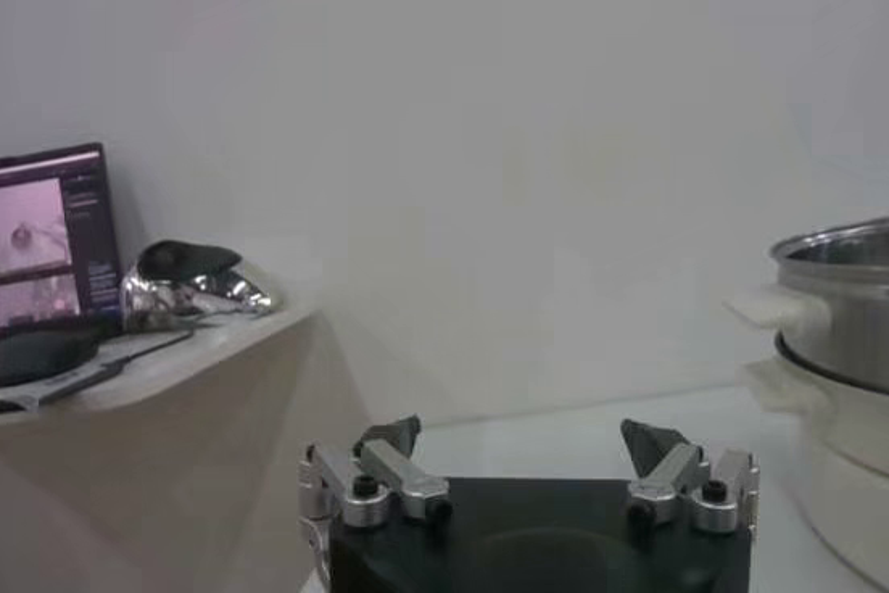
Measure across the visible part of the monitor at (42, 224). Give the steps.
Actual size ~ 23.4 cm
Endpoints: (33, 155), (56, 321)
Size in the image = sqrt((56 - 33)**2 + (321 - 155)**2) = 168 px
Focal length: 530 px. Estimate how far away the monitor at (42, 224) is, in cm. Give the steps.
Distance = focal length * actual size / size in the image = 530 * 23.4 / 168 = 73.8 cm
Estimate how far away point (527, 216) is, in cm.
70.6
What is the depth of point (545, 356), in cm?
73.5
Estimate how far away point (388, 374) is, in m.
0.76
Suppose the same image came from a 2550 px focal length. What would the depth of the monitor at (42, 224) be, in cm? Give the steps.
Distance = focal length * actual size / size in the image = 2550 * 23.4 / 168 = 355.2 cm
